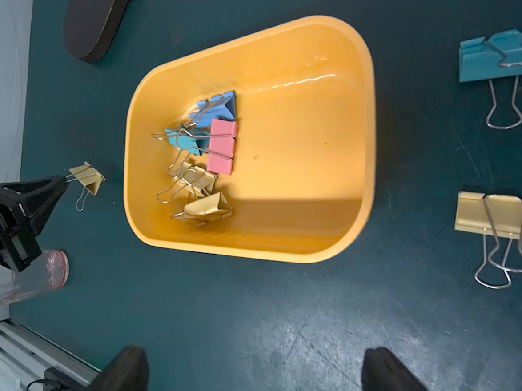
Input: If the wrist rolled 180 degrees so the camera is upside down, would the blue clip at pixel (513, 54) show up to the right or left of the pink binder clip at pixel (219, 161)?
Output: left
Input: If the blue clip at pixel (513, 54) were nudged slightly to the left from the camera's view, would the blue clip at pixel (513, 54) and the pink binder clip at pixel (219, 161) end up closer together or further apart?
Output: closer together
Input: With image rows numbered from the top starting at zero, is the row number of the pink binder clip at pixel (219, 161) larger than that of the blue clip at pixel (513, 54)?
Output: yes
Input: If a radar at the camera scanned the scene, which of the pink binder clip at pixel (219, 161) or the blue clip at pixel (513, 54) would give the longer echo delay?
Output: the pink binder clip
